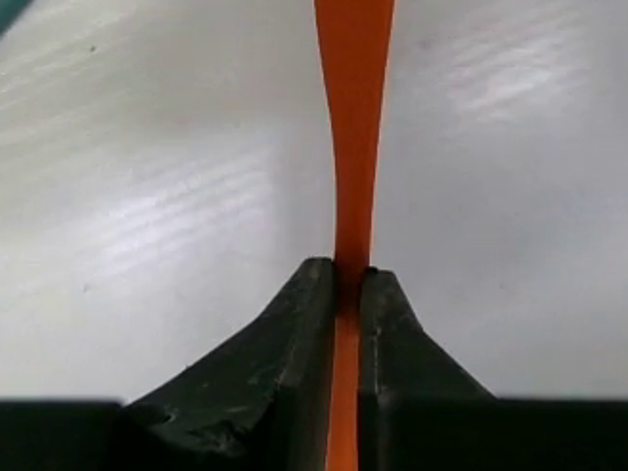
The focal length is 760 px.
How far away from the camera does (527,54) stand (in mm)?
187

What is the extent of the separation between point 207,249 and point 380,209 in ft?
0.152

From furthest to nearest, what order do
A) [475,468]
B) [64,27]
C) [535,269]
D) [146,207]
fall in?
1. [535,269]
2. [146,207]
3. [64,27]
4. [475,468]

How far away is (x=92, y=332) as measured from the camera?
0.204 m

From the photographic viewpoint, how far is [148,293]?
201mm

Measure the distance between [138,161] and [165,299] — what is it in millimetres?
39

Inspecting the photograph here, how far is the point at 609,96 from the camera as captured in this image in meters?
0.197

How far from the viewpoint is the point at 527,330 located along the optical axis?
229 millimetres

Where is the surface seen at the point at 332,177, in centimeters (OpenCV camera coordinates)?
(0.5, -1.5, 19.4)

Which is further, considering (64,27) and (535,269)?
(535,269)

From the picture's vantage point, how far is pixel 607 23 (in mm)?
187

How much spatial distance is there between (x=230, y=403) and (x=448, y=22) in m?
0.128

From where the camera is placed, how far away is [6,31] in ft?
0.543

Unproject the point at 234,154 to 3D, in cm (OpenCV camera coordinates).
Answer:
(-1.9, -2.0, 18.7)

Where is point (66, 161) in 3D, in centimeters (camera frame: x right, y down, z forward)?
(-5.8, -1.8, 18.1)

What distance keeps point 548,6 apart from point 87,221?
4.98 inches

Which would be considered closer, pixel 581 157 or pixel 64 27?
pixel 64 27

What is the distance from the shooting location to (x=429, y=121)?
19.2cm

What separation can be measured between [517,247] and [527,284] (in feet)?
0.044

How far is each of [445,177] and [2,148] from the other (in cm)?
10.9

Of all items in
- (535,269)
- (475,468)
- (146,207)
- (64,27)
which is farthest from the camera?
(535,269)

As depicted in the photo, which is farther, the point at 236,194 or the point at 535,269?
the point at 535,269

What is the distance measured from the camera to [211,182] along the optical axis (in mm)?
190
